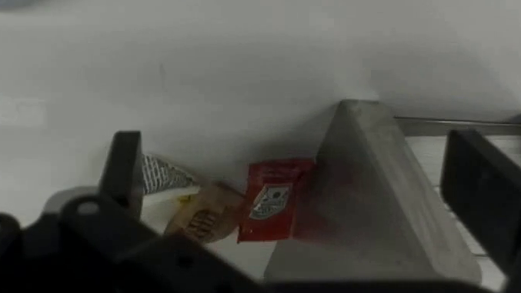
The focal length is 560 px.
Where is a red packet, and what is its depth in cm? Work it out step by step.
Location: (276, 176)
Opposite edges: (245, 195), (296, 204)
Size in the image = sqrt((296 - 245)^2 + (204 - 195)^2) = 52 px
Actual size ≈ 3.2 cm
Distance = focal length * actual size / size in the image = 560 * 3.2 / 52 = 34.5 cm
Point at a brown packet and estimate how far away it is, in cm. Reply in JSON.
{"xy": [205, 221], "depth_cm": 34.0}
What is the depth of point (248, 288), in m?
0.086
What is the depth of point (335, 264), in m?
0.282
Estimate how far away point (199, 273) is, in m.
0.089
